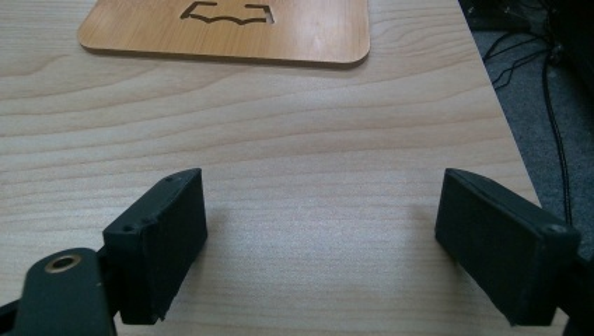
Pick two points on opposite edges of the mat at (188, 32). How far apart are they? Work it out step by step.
Real size ≈ 14.1 cm
Edges: (79, 32), (369, 32)
Size in pixels = 369 - 79 = 290 px
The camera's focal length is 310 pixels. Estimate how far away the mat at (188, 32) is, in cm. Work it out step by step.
Depth = focal length × real size / size in pixels = 310 × 14.1 / 290 = 15.1 cm
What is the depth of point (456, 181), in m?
0.081
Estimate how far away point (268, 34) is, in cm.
14.5
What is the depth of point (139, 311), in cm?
6.4
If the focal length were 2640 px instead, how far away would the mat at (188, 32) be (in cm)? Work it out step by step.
Depth = focal length × real size / size in pixels = 2640 × 14.1 / 290 = 128.4 cm
